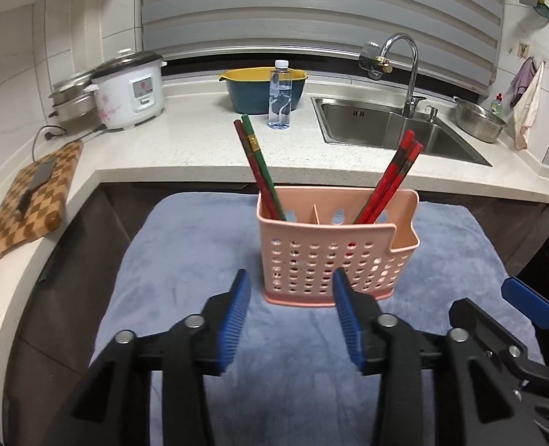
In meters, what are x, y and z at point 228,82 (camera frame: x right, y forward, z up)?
(-0.141, 0.627, 0.408)

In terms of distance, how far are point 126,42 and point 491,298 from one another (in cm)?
140.2

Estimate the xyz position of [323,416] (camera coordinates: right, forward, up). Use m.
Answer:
(0.048, 0.203, -0.211)

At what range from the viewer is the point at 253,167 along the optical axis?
0.248m

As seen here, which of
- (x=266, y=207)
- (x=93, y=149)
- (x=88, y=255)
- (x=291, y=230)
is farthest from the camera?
(x=93, y=149)

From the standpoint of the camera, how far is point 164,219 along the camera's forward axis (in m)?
0.440

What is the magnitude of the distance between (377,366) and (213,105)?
0.862m

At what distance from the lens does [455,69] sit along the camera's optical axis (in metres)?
0.735

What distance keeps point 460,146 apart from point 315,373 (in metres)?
0.864

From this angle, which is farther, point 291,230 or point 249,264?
point 249,264

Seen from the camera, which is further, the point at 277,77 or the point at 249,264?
the point at 277,77

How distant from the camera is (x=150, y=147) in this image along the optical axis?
53.7 centimetres

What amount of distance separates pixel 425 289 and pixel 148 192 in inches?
23.37

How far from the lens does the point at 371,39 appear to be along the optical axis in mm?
725

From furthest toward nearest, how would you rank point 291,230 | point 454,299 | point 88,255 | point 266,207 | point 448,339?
point 88,255 > point 454,299 > point 266,207 > point 291,230 > point 448,339

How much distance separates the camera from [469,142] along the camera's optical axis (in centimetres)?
66.0

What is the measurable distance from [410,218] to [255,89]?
53.5 cm

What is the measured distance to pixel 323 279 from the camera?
10.86 inches

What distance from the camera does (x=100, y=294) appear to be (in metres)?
0.504

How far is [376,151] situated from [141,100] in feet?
2.224

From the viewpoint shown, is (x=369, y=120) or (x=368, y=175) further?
(x=369, y=120)

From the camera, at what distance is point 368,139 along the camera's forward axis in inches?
35.52

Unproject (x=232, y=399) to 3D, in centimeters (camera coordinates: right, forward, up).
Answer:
(-5.0, 22.0, -19.6)
